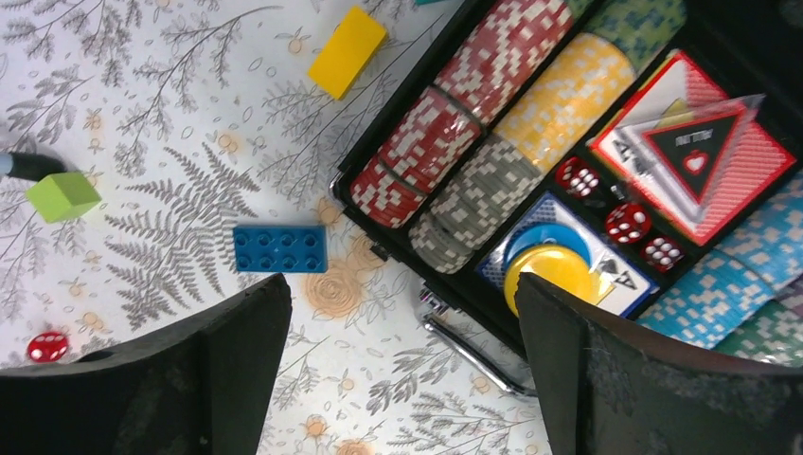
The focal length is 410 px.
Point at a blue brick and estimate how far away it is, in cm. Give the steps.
Position in the image: (275, 248)
Endpoints: (234, 249), (326, 249)
Size in pixels = 326 − 234 = 92 px
Physical size ≈ 6.5 cm
Distance from the camera = focal length × physical size ÷ size in pixels = 410 × 6.5 ÷ 92 = 29.0 cm
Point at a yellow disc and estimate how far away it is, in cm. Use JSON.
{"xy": [550, 261], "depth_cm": 23.4}
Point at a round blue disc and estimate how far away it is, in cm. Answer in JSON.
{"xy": [547, 232], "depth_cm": 23.7}
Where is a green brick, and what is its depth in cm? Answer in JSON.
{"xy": [62, 196], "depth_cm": 26.7}
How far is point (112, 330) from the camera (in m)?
0.316
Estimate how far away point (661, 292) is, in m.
0.247
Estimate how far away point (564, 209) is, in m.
0.239
